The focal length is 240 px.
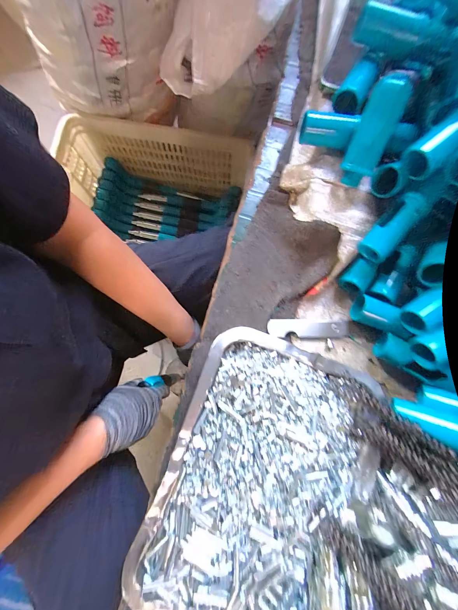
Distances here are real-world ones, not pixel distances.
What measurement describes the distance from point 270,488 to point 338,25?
1.793 feet

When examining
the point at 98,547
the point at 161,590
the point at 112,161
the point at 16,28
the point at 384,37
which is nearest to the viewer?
the point at 161,590

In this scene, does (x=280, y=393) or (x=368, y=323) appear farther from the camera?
(x=368, y=323)

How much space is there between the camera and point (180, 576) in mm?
207

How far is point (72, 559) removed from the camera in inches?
13.30

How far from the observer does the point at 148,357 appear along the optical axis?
31.80 inches

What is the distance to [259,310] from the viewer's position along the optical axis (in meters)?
0.278

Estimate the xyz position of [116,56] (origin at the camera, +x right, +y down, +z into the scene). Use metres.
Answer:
(-0.233, -0.513, 0.500)

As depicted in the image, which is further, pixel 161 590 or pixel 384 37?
pixel 384 37

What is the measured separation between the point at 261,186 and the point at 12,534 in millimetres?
488

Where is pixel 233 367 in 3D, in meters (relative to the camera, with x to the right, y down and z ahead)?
(0.005, 0.064, 0.246)

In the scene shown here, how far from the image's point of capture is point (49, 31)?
458mm

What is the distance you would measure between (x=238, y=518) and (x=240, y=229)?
291 millimetres

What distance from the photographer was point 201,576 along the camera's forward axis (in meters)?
0.204

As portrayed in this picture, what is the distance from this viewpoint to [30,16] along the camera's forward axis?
17.88 inches

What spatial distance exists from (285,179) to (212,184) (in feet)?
2.017

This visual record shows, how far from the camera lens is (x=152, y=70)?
57.7 cm

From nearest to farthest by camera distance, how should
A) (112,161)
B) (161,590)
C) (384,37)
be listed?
1. (161,590)
2. (384,37)
3. (112,161)

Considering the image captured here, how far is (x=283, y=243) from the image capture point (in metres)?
0.292

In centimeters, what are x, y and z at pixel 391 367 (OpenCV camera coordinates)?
(18.2, 7.0, 27.1)

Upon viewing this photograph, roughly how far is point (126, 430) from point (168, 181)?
2.646 feet

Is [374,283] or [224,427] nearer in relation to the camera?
[224,427]

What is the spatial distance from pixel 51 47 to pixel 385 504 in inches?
36.03
